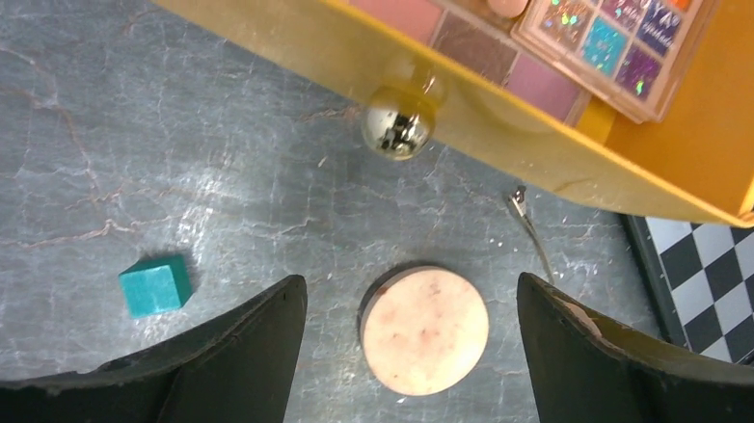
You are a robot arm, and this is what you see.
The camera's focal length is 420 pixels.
**Question:** Determine whether the multicolour eyeshadow palette located at column 620, row 43 is positioned to the right of the gripper in the frame.
**Answer:** Yes

**Question:** How much does the wrist need to advance for the fingertips to be even with the multicolour eyeshadow palette located at column 620, row 43?
**Answer:** 7.4 centimetres forward.

